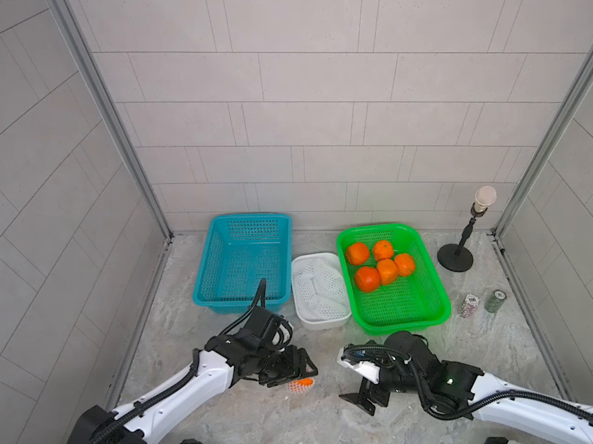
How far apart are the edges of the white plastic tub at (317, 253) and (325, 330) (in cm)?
22.3
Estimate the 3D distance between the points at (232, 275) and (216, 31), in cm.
64.5
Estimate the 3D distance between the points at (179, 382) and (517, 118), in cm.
102.8
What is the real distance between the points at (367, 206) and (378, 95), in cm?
38.3
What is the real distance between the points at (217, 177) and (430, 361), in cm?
83.4
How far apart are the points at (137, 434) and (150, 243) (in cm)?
84.7
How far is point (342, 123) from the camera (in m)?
0.960
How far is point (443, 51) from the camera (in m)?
0.827
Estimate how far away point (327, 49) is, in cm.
81.9
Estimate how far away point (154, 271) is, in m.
1.169
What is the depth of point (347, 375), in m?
0.898
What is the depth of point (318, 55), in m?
0.830
